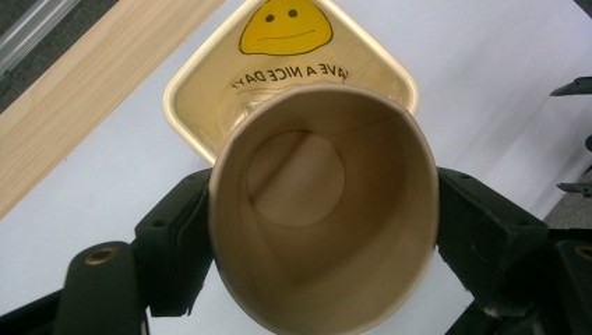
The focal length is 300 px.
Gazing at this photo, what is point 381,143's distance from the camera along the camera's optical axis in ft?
0.327

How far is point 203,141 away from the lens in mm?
235

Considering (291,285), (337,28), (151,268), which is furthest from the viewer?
(337,28)

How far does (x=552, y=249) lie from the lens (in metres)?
0.060

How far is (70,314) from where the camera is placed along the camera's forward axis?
4.8cm

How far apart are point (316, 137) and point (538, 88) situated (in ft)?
1.363

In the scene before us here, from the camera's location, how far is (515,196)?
1.321 ft

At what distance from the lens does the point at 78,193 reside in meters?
0.359

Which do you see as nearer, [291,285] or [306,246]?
[291,285]

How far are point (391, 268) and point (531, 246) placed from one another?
0.035m

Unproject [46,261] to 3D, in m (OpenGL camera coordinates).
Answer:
(-0.295, -0.111, -0.355)

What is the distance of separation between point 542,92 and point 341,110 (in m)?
0.455

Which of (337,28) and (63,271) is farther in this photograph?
(63,271)

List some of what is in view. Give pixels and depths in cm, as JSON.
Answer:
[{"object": "paper cup", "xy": [321, 210], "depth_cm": 15.6}]

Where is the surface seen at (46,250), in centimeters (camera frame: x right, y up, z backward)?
(-29.5, -9.8, -35.6)

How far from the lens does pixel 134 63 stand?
0.391 meters

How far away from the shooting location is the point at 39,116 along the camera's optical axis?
1.248 feet

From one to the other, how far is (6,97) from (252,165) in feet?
4.195
